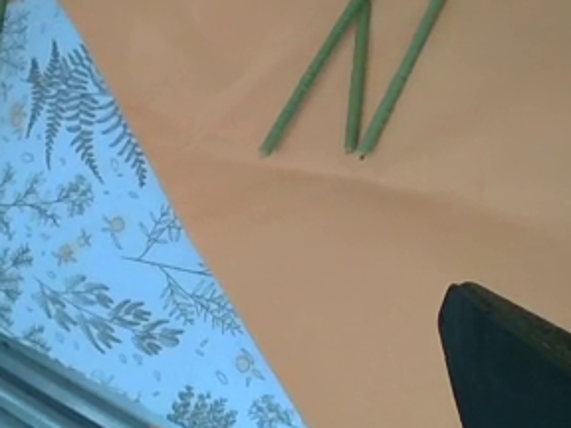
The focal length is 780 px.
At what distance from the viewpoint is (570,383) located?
0.330 ft

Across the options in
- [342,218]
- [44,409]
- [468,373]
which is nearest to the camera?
[468,373]

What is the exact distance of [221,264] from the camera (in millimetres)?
393

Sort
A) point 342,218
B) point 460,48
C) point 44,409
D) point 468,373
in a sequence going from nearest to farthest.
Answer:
point 468,373 → point 460,48 → point 342,218 → point 44,409

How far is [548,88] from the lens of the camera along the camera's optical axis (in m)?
0.323

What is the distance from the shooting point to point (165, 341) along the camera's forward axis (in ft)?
1.339

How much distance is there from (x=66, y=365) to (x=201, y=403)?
9.5cm

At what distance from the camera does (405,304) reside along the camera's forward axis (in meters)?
0.348

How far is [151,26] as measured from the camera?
420mm

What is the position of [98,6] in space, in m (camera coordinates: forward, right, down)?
(0.439, -0.108, -0.120)

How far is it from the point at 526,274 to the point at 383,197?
0.225ft

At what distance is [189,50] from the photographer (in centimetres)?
40.8

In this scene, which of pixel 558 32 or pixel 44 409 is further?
pixel 44 409

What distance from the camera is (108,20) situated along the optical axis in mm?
435

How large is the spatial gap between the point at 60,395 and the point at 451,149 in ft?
0.863

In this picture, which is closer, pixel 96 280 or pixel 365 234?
pixel 365 234

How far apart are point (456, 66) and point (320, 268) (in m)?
0.109

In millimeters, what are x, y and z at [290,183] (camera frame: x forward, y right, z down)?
(376, 2, -15)

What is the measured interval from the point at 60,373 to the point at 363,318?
0.632 ft

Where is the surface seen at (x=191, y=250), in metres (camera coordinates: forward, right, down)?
(0.403, -0.049, 0.019)

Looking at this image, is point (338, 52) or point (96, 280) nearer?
point (338, 52)

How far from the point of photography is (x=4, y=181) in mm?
472

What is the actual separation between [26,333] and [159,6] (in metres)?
0.208
